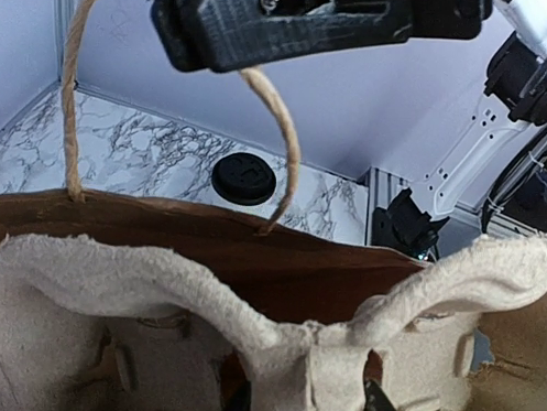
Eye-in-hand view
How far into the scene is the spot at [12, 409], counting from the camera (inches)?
3.2 in
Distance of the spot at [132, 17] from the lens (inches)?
24.9 in
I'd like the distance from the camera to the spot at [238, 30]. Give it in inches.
2.4 in
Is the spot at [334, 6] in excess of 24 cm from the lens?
nope
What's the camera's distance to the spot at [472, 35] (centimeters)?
9.8 cm
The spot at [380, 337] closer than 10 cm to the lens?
yep
